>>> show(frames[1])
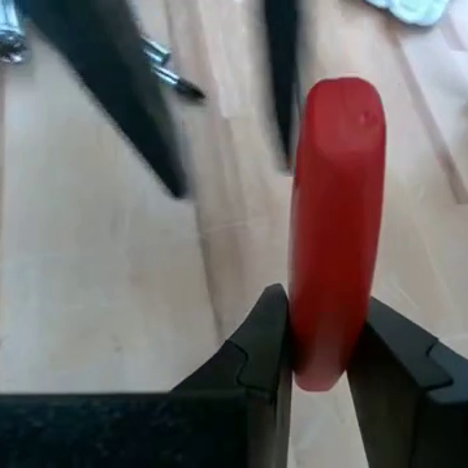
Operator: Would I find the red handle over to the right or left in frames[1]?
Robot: right
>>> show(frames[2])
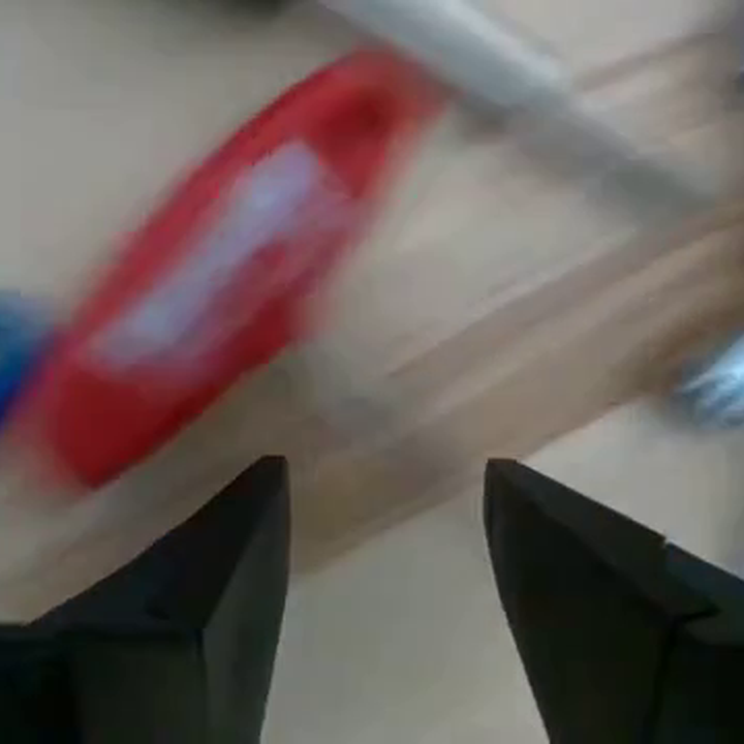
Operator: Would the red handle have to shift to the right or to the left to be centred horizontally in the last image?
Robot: right
